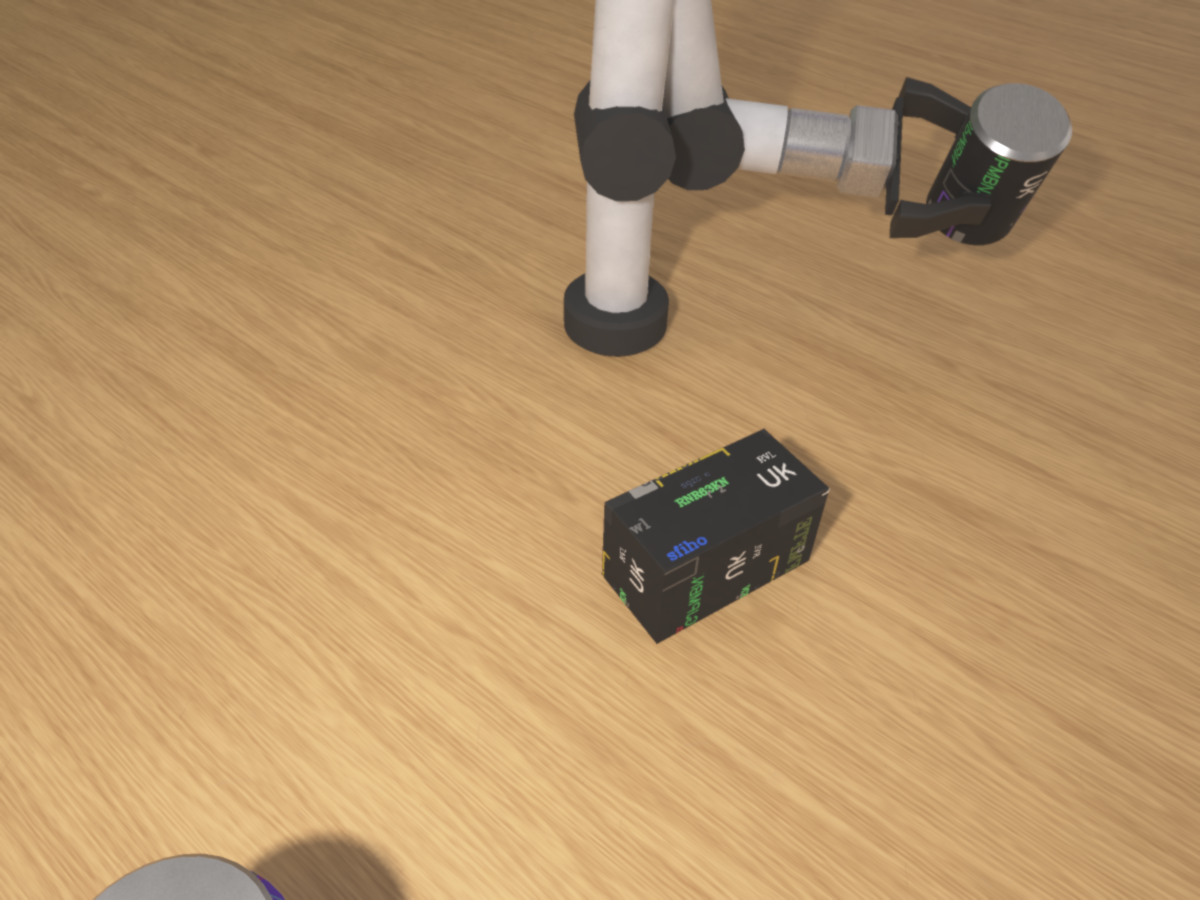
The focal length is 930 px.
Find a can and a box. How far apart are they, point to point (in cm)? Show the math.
Can: at (1002, 157), depth: about 67.5 cm
Box: at (710, 532), depth: about 55.2 cm
Offset in the image plane: about 34.5 cm
Depth offset = 67.5 - 55.2 = 12.3 cm
Distance = sqrt(offset in the image plane^2 + depth offset^2) = sqrt(34.5^2 + 12.3^2) = 36.6 cm
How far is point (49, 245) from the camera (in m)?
0.89
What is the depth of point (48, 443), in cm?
69.7
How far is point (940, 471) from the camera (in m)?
0.70
